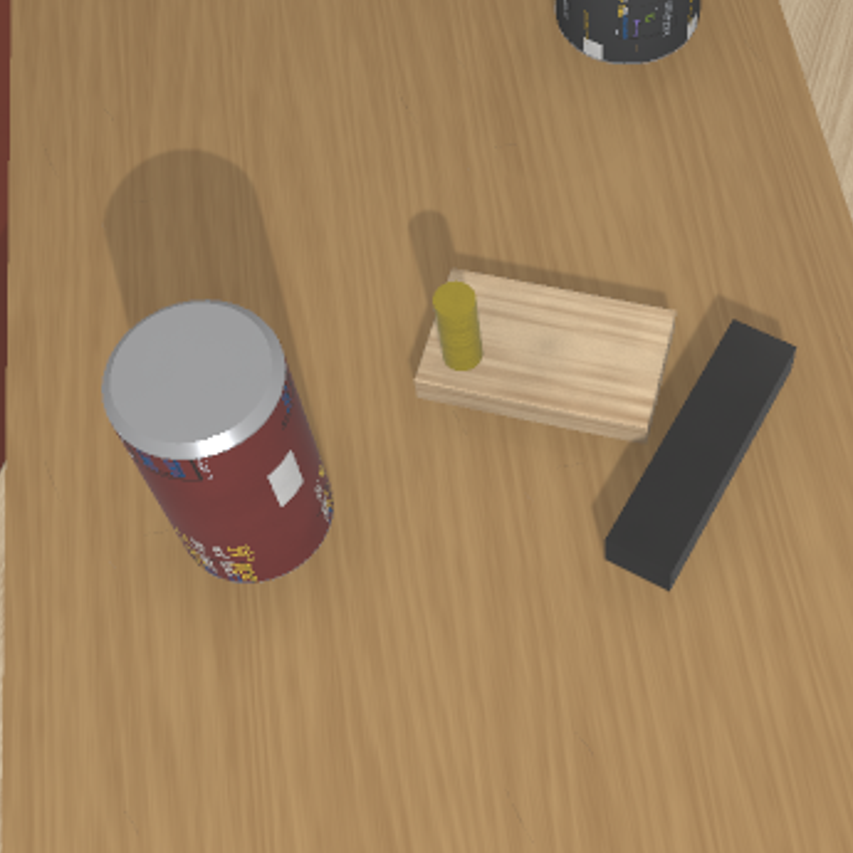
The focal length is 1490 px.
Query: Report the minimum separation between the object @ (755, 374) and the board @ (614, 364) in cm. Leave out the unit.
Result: 1
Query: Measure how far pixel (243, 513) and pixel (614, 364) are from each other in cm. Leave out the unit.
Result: 18
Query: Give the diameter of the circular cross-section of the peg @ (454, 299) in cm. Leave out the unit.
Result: 2
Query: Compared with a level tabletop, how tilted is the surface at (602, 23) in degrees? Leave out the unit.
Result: 90
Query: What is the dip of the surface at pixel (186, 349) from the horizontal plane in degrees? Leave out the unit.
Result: 0
